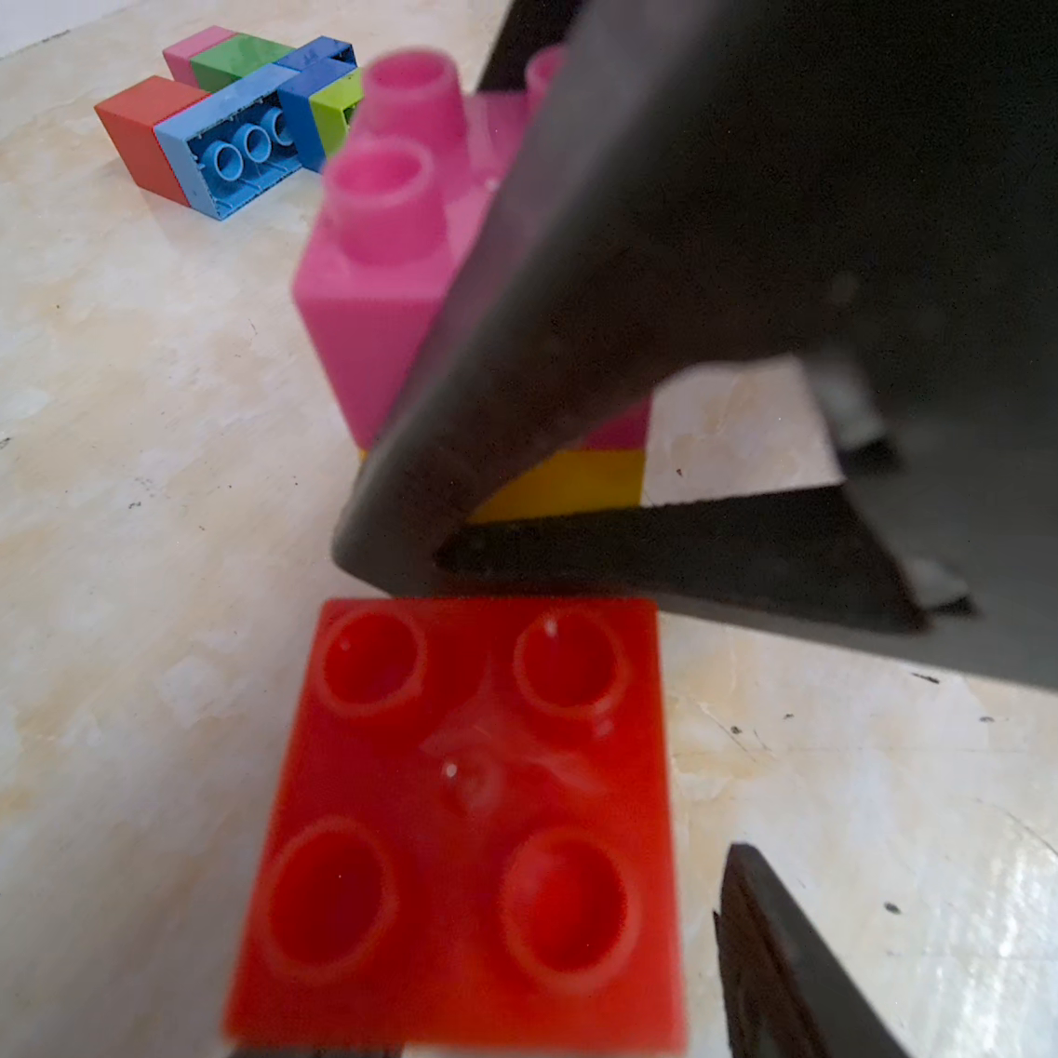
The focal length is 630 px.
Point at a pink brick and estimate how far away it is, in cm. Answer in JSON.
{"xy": [398, 215], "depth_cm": 5.0}
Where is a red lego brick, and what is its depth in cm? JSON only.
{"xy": [151, 99], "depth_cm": 26.4}
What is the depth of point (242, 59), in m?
0.283
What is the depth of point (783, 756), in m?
0.144
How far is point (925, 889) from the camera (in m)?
0.129
